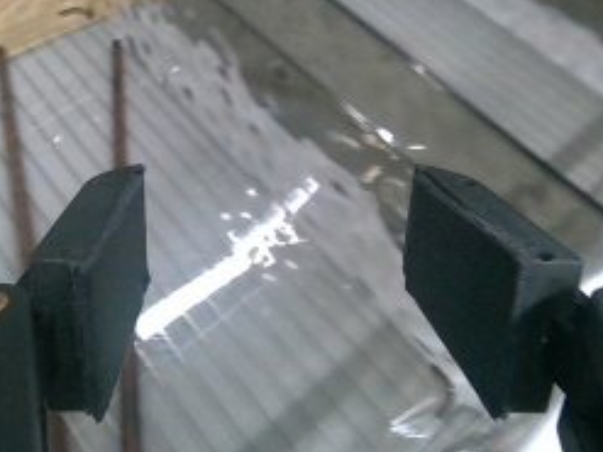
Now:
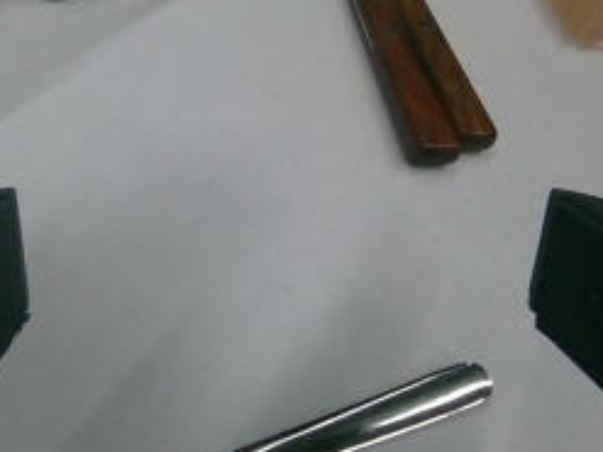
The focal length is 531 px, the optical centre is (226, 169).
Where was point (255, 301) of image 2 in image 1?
out of view
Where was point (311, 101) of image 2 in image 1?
out of view
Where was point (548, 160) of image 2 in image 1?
out of view
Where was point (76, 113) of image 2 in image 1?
out of view
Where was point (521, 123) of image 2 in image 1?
out of view
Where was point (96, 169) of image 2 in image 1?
out of view
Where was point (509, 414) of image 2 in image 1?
out of view
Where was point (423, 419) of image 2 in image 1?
out of view
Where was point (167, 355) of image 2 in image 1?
out of view
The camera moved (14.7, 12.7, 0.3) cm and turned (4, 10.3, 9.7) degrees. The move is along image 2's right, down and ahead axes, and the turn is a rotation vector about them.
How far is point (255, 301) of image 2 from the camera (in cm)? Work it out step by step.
Same point in image 1: out of view, so can't triangulate
Estimated depth ≈ 14.0 cm
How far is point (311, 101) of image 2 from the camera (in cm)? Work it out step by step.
Same point in image 1: out of view, so can't triangulate
Estimated depth ≈ 19.2 cm
